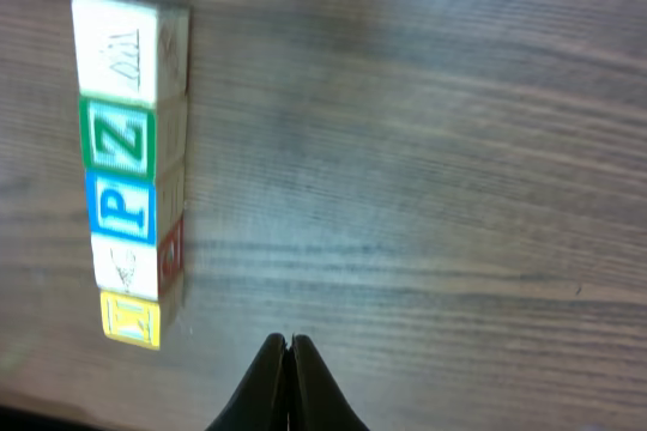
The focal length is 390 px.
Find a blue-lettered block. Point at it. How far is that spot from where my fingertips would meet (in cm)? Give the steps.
Where the fingertips would meet: pixel (285, 356), depth: about 9.5 cm
Blue-lettered block: pixel (120, 196), depth: about 15.5 cm
Forward = object depth - fingertip depth = 15.5 - 9.5 = 6.0 cm
Right of the fingertips: about -6.6 cm
Down from the fingertips: about -4.2 cm
Total distance = sqrt(forward^2 + right^2 + down^2) = sqrt(6.0^2 + (-6.6)^2 + (-4.2)^2) = 9.9 cm
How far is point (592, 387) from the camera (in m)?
0.202
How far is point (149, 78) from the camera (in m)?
0.130
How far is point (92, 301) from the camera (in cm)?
23.0
